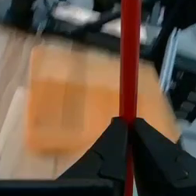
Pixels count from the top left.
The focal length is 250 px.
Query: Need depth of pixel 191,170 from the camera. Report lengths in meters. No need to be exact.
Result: 0.06 meters
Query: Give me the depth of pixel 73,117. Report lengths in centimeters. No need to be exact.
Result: 47 centimeters
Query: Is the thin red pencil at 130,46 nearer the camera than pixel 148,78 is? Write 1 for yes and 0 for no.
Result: 1
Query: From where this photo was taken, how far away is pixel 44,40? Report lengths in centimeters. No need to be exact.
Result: 60 centimeters
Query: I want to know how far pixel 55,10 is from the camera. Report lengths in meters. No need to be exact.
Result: 0.65 meters
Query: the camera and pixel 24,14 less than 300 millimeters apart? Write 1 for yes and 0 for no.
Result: 0
